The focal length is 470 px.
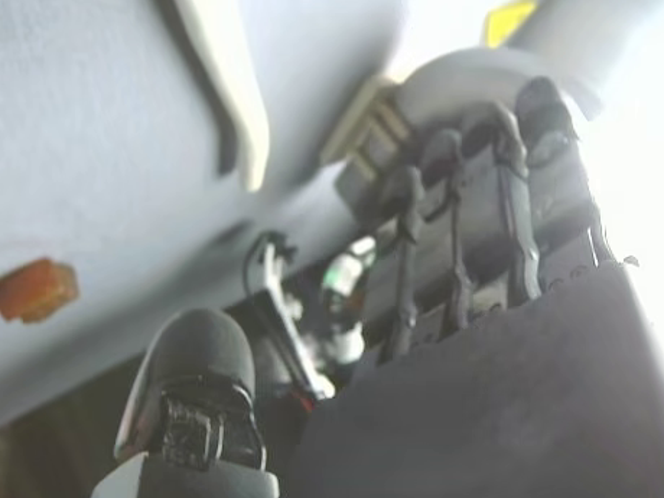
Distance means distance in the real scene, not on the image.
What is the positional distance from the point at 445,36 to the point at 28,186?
29.6cm

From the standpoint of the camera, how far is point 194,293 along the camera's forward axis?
1.993 feet

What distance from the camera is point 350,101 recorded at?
381 millimetres

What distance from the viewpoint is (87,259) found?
1.261ft

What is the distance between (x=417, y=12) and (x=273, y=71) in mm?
109

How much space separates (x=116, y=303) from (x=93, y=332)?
6.1 centimetres

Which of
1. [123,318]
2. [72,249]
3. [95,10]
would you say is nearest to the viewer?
[95,10]

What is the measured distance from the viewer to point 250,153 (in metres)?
0.337

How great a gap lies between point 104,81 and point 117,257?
0.202 m

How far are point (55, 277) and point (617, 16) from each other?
18.61 inches

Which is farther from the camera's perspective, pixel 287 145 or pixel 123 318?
pixel 123 318

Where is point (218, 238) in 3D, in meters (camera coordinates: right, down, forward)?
(-0.110, -0.010, 0.492)

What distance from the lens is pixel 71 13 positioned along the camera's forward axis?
0.199m

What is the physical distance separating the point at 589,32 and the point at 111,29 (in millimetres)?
374

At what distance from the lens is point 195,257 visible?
504 millimetres

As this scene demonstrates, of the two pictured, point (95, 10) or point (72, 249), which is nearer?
point (95, 10)

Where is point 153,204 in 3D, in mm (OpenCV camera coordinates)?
(-126, -32, 365)

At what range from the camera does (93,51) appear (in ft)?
0.720

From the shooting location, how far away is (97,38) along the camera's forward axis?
21.5cm

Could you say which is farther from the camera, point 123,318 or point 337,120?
point 123,318

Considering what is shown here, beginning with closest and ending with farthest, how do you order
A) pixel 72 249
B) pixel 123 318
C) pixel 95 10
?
pixel 95 10 < pixel 72 249 < pixel 123 318

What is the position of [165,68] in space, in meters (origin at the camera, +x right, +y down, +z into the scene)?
(-0.081, -0.089, 0.250)

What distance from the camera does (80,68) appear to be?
0.224m
